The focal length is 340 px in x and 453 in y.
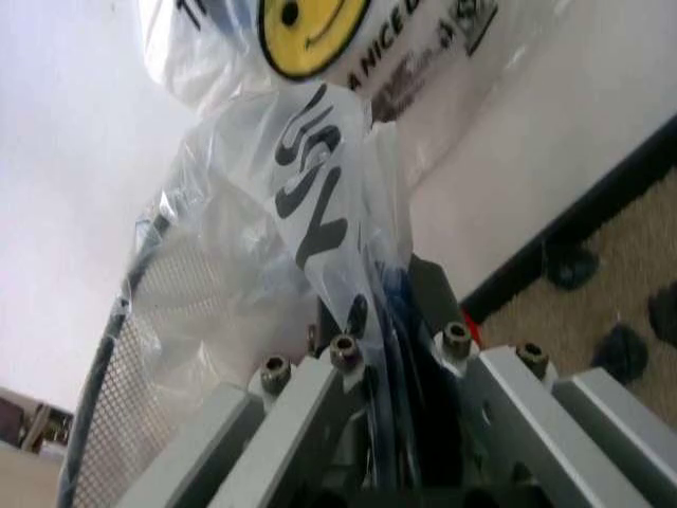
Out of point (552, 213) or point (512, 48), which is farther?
point (552, 213)

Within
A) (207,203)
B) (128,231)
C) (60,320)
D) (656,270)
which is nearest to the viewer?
(207,203)

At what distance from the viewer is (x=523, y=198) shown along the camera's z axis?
0.421 metres

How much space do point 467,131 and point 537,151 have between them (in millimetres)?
88

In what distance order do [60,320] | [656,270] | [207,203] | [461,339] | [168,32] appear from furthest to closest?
[60,320], [656,270], [168,32], [207,203], [461,339]

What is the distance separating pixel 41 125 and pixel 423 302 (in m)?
0.455

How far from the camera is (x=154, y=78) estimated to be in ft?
1.127

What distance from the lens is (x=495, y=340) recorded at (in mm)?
497

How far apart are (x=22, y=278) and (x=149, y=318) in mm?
459

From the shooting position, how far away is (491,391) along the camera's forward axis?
0.257 feet

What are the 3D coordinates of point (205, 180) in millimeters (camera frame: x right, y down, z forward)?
(-63, -27, 167)

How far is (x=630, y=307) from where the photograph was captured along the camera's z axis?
1.258 ft

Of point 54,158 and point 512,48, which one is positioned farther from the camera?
point 54,158

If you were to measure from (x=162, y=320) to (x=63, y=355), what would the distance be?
55.7 centimetres

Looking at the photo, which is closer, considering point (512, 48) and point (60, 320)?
point (512, 48)

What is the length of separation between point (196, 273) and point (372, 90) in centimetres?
23.5

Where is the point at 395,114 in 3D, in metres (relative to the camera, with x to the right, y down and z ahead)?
(0.063, -0.111, 0.362)

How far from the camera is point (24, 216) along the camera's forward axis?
1.434ft

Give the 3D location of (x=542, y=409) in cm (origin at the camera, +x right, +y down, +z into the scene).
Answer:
(4.1, 2.3, 6.8)

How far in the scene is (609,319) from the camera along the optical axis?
0.395 meters

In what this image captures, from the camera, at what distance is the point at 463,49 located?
32.1cm

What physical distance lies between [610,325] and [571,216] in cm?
10.5

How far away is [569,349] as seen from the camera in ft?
1.371
